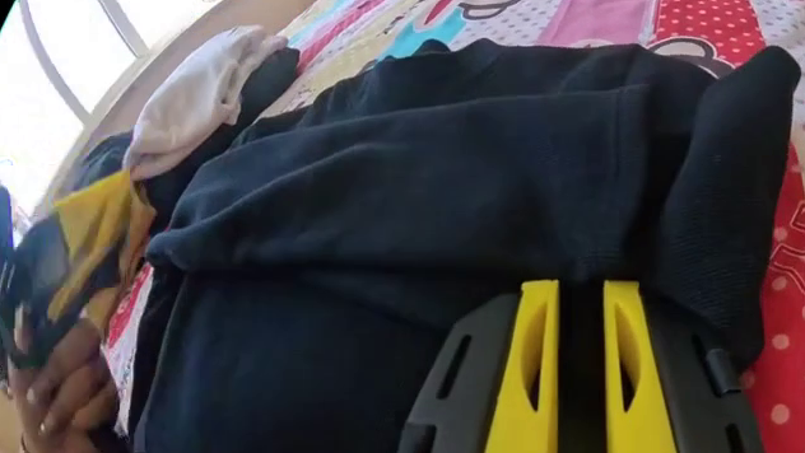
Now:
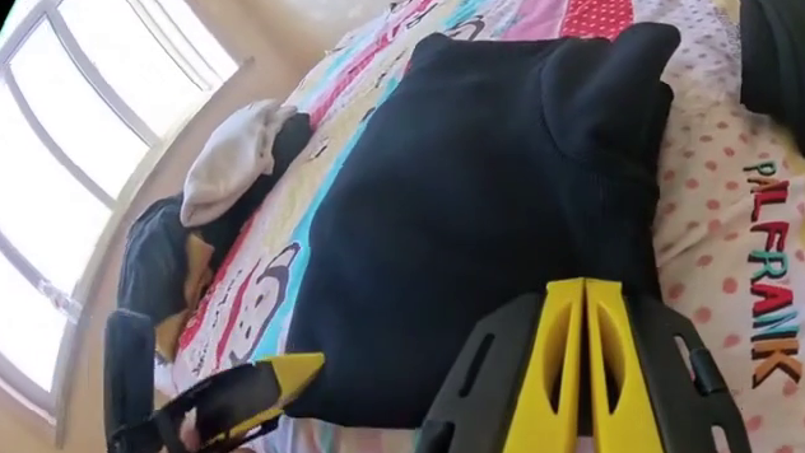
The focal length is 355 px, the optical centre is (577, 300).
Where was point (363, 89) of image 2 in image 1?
[369, 32]
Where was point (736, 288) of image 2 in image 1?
out of view
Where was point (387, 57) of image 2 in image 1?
out of view
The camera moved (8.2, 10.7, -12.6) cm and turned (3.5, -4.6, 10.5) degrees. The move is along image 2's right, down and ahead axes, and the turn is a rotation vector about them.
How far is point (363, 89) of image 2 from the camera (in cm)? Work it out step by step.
In image 1: (369, 32)
Lens distortion: too large to triangulate
Depth by eye ≈ 61.1 cm
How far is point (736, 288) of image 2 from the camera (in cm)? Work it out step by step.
In image 1: out of view, so can't triangulate
Depth by eye ≈ 18.1 cm
